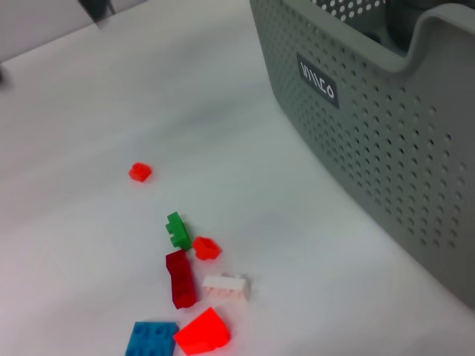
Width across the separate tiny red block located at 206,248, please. 2.0 cm
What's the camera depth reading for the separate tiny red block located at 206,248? 34.2 cm
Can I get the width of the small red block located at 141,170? 1.8 cm
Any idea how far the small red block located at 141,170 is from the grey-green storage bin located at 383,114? 25.6 cm
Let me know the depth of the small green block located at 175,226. 36.5 cm
